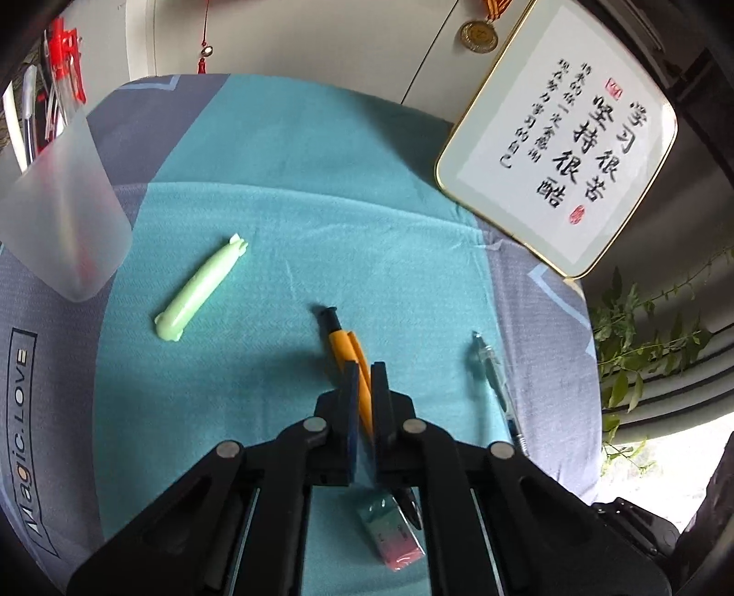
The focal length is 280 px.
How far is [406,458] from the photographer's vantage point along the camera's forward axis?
72 mm

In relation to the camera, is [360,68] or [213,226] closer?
[213,226]

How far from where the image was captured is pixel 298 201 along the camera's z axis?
6.66 inches

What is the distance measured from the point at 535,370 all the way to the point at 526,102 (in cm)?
21.1

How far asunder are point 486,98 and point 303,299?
7.82 inches

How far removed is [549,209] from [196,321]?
0.905 ft

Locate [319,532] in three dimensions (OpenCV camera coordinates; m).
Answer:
(-0.025, 0.117, 0.103)

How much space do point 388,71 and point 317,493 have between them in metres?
0.568

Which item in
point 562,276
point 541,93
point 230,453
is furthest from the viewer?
point 562,276

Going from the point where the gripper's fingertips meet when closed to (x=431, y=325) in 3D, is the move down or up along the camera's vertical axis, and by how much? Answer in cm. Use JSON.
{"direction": "up", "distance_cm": 1.9}

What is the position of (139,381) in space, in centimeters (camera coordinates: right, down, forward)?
(-11.6, 4.1, 10.2)

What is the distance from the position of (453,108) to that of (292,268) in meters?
0.497

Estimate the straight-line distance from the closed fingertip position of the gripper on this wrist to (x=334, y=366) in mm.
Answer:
20

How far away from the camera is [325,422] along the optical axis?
0.079m

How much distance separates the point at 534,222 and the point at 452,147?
9.9cm

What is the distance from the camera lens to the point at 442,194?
21.9 cm

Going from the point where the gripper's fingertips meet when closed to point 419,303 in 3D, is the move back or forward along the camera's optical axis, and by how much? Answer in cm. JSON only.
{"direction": "forward", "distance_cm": 4.1}

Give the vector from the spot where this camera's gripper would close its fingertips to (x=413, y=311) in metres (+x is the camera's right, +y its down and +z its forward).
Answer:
(0.027, -0.027, 0.037)

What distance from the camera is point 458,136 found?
185 mm

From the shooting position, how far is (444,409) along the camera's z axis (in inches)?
5.93

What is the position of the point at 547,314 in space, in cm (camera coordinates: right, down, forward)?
(15.7, 1.3, 21.2)

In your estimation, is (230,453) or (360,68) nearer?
(230,453)

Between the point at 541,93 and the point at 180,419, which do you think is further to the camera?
the point at 541,93

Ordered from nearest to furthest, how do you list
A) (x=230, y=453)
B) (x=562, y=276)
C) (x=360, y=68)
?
(x=230, y=453) → (x=562, y=276) → (x=360, y=68)

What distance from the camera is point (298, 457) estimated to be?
0.065 m

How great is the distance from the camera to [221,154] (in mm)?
166

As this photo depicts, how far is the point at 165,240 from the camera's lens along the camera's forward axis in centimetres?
13.2
